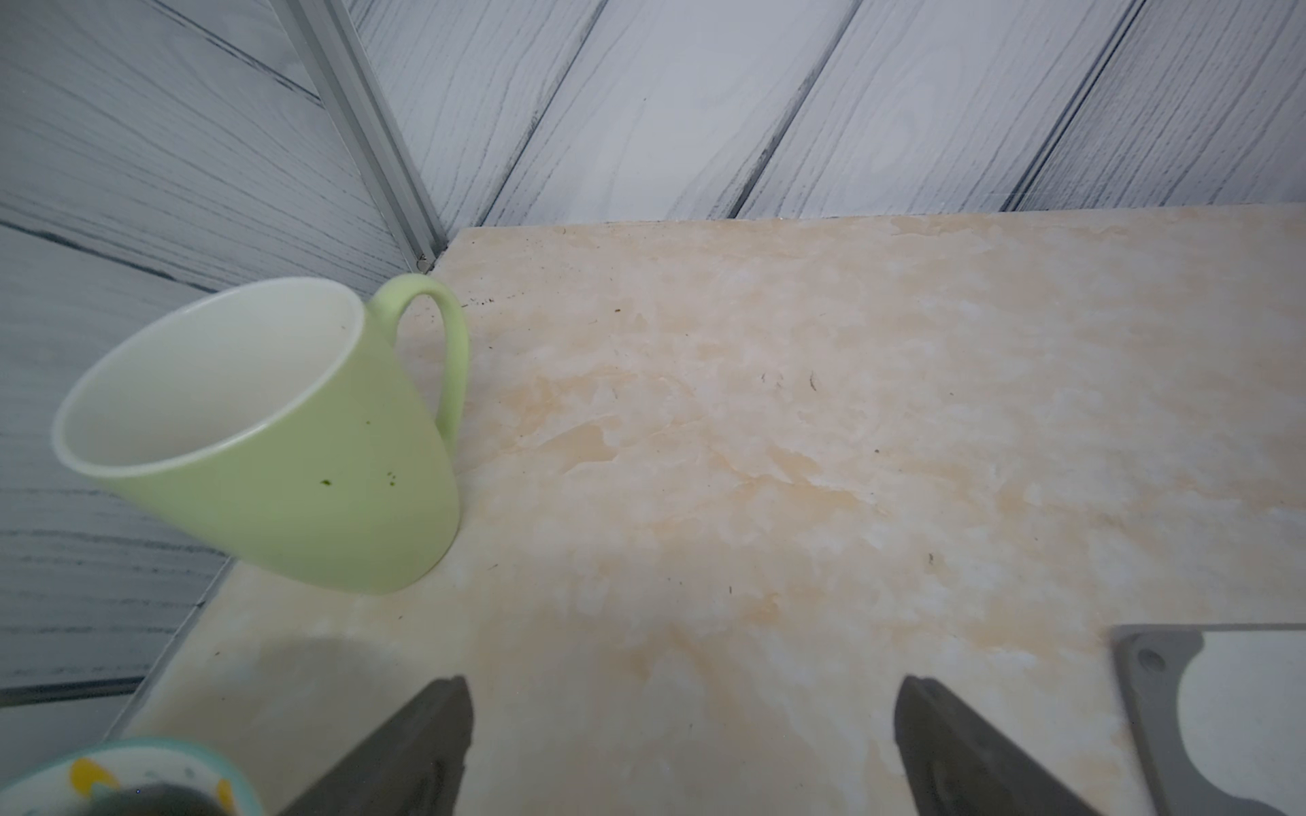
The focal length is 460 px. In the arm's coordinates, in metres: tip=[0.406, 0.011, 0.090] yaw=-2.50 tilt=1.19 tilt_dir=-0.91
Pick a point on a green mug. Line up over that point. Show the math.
Green mug: pixel (283, 460)
Going straight down, the gripper lands at: (674, 741)
Error right in the picture ≈ -0.099 m
Error up in the picture ≈ 0.048 m
Picture right, in the arm's axes = (cos(yaw), sin(yaw)) = (cos(-2.50), sin(-2.50)) = (-0.801, -0.598)
Picture up, in the arm's axes = (-sin(yaw), cos(yaw)) = (0.598, -0.801)
Move = error right × picture right + error up × picture up = -0.099 × (-0.801, -0.598) + 0.048 × (0.598, -0.801) = (0.108, 0.021) m
New position = tip + move = (0.406, 0.011) + (0.108, 0.021) = (0.514, 0.032) m
Length of the move = √(0.108² + 0.021²) = 0.110 m
Lined up to begin with (within 0.02 m)? 0.110 ≥ 0.02, so no
